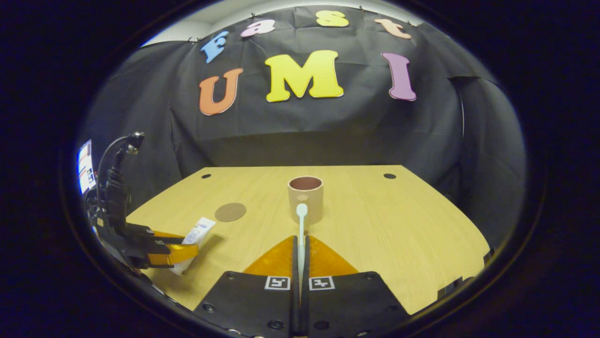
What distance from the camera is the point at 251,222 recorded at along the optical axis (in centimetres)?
33.4

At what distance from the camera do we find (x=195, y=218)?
1.087 ft

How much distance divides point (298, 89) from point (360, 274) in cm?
70.2

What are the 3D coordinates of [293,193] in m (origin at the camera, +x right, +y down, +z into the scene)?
(-0.015, 0.044, 0.289)

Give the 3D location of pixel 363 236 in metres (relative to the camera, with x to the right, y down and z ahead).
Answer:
(0.129, 0.151, 0.268)

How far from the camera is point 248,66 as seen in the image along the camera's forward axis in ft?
1.802

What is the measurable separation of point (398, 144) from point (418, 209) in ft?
1.302

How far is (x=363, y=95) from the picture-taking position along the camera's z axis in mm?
520

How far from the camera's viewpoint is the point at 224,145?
0.700 m

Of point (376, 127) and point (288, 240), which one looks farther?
point (376, 127)

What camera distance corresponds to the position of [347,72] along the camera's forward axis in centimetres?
49.5

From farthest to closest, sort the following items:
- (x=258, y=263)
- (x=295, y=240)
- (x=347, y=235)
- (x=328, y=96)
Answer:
(x=328, y=96), (x=347, y=235), (x=295, y=240), (x=258, y=263)

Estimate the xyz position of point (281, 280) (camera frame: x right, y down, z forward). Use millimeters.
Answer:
(-12, 73, 67)

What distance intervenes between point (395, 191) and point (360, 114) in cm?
38.4

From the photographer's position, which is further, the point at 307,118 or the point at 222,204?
the point at 307,118

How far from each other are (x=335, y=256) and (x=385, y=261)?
189mm

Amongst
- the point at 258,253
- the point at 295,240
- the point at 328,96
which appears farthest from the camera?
the point at 328,96

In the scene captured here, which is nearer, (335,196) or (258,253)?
(258,253)

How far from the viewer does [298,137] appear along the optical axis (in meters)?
0.643

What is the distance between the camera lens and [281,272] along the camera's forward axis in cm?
7.9

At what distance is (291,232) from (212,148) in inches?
27.36

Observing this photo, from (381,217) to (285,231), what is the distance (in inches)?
9.25

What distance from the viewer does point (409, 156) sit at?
23.33 inches
